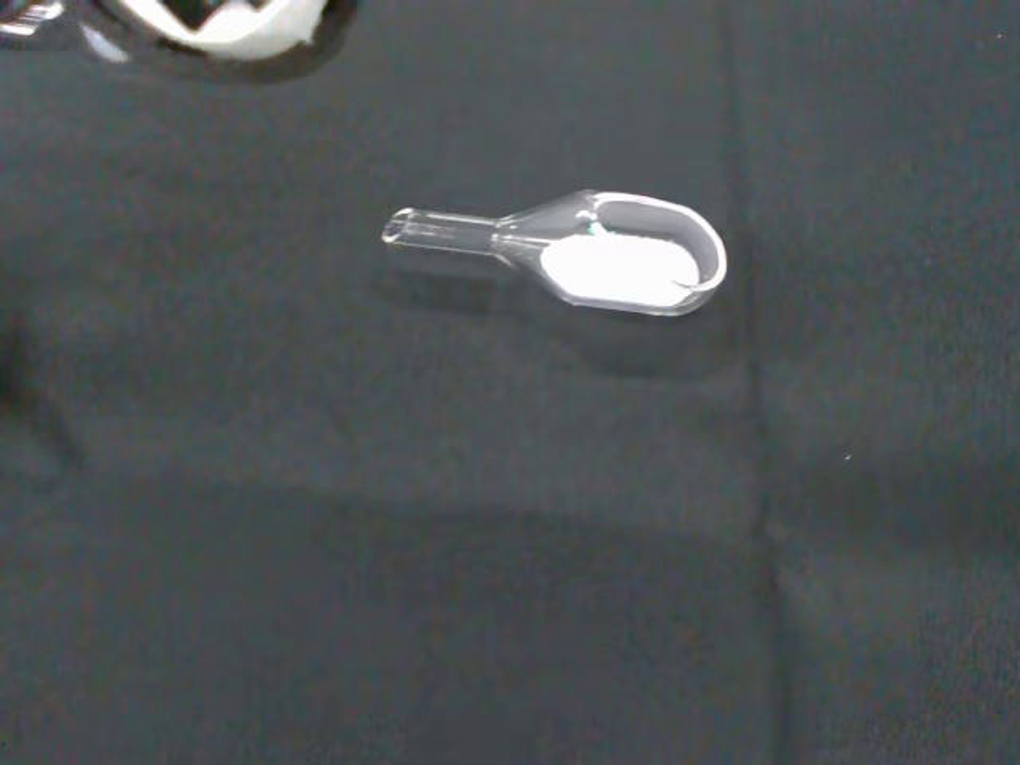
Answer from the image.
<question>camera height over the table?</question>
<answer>~9.7 in</answer>
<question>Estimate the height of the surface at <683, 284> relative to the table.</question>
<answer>~0.7 in</answer>
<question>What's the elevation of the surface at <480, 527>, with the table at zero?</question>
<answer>~0.0 in</answer>
